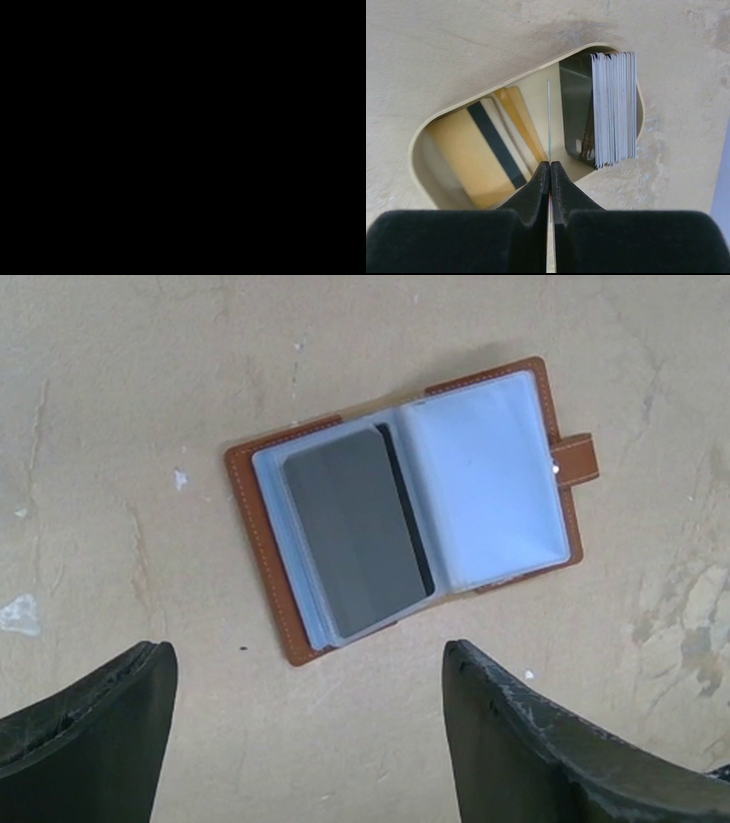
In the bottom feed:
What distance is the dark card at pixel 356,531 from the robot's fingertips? Close to 152 millimetres.
